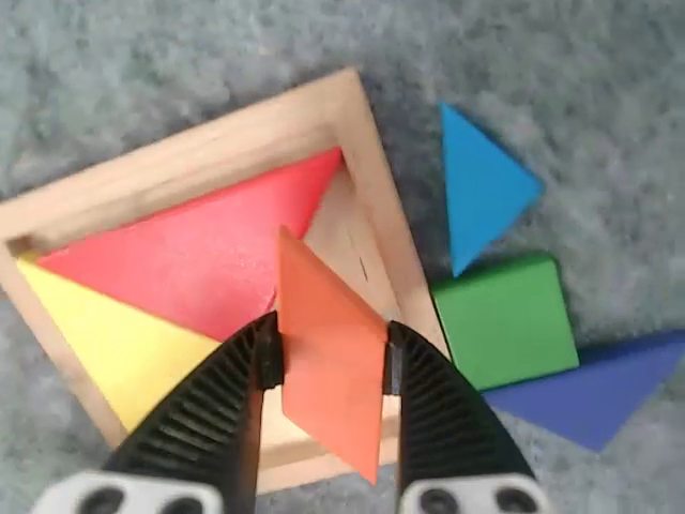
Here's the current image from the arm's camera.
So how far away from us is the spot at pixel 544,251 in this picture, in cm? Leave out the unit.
14.2

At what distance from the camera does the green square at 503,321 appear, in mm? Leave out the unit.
143

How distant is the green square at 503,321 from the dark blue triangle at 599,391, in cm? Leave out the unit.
3.8

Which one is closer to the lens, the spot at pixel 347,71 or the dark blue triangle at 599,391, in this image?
spot at pixel 347,71

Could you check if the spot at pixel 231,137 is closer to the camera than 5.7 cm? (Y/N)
N

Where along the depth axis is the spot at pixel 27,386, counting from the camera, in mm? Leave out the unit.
184

